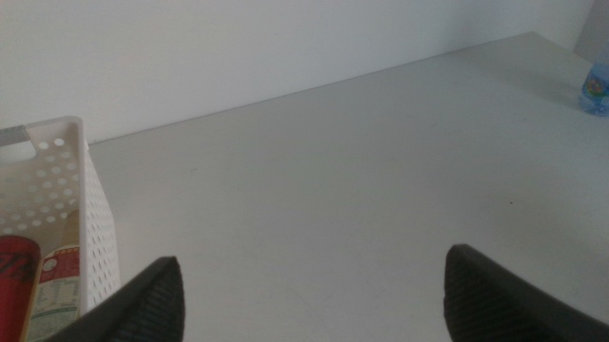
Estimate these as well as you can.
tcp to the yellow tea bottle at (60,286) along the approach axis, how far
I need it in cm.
20.1cm
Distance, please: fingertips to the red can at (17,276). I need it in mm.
393mm
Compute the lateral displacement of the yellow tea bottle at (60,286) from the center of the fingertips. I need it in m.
0.206m to the left
